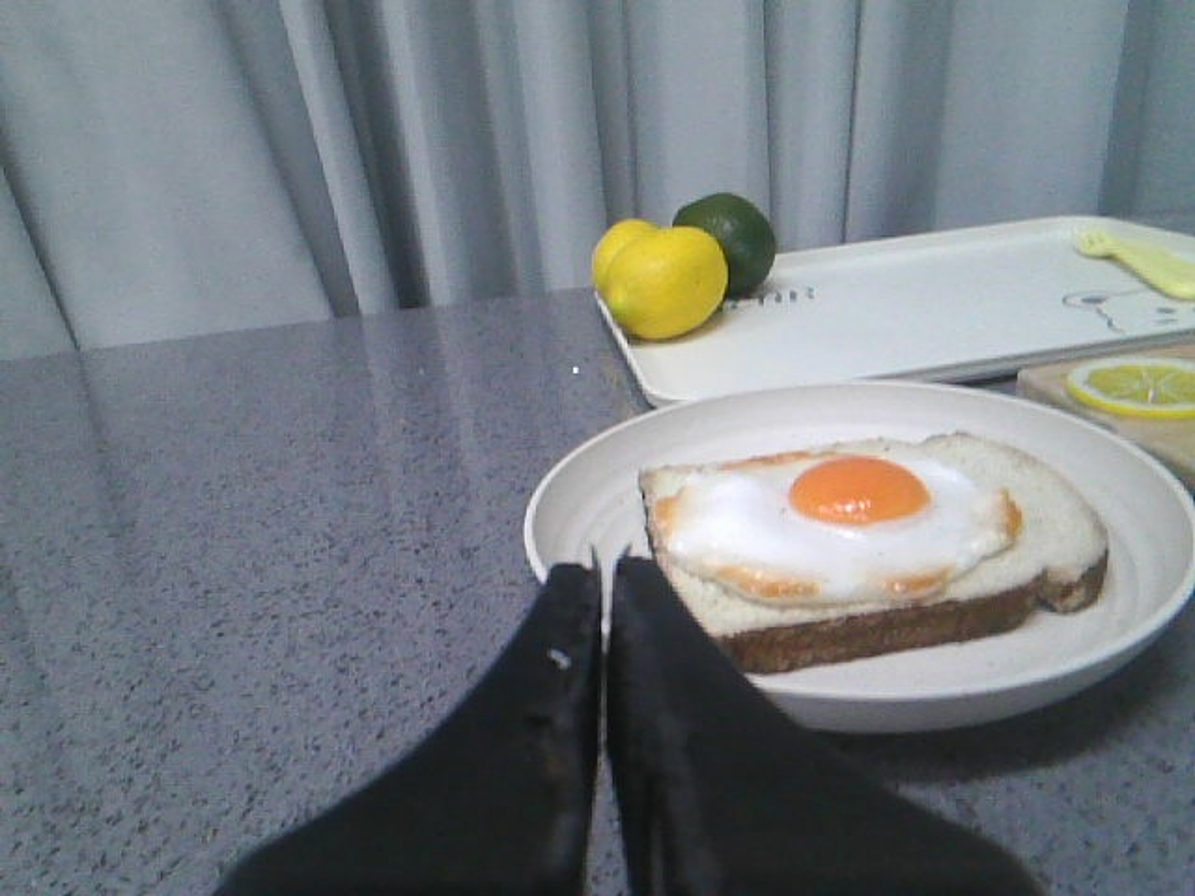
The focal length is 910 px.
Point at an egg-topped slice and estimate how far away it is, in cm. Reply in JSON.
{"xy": [794, 531], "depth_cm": 27.4}
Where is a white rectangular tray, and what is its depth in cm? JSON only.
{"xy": [977, 303], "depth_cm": 55.3}
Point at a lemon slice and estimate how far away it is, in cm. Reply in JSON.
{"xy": [1126, 387], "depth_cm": 36.5}
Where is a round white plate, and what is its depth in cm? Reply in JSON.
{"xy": [583, 512], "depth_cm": 32.7}
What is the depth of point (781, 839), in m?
0.061
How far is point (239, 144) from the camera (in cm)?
64.9
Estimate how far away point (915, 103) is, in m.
0.720
